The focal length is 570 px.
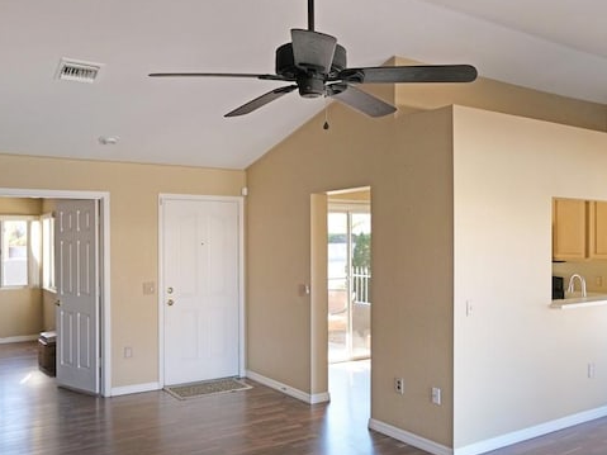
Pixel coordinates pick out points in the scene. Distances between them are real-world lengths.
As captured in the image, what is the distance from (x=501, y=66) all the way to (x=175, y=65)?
2796mm

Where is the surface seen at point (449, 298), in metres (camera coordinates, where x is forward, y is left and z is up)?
(4.12, -1.05, -0.51)

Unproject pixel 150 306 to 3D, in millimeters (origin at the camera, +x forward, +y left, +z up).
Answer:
(6024, 1634, -837)

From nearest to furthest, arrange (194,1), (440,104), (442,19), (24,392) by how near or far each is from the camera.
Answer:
1. (194,1)
2. (442,19)
3. (440,104)
4. (24,392)

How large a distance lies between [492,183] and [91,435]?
376 centimetres

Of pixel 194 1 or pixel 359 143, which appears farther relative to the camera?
pixel 359 143

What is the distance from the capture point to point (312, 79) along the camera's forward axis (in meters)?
2.35

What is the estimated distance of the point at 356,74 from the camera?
2.45 meters

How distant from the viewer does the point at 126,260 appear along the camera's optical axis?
5891 millimetres

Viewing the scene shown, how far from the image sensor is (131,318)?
591 centimetres

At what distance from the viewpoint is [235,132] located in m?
5.59

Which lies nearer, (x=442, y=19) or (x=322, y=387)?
(x=442, y=19)

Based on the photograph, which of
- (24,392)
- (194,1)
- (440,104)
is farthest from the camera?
(24,392)

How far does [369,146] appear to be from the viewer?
15.9 feet

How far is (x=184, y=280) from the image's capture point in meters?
6.27

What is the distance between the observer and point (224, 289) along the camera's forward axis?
651cm

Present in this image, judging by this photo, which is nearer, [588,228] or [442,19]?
[442,19]

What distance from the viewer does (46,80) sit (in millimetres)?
4100

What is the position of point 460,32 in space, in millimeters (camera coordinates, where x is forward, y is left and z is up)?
(4292, -1184, 1472)

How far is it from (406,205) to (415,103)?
88 centimetres

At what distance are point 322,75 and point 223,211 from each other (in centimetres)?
432

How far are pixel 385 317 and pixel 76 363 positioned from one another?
339cm

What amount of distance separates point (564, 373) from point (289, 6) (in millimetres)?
3668
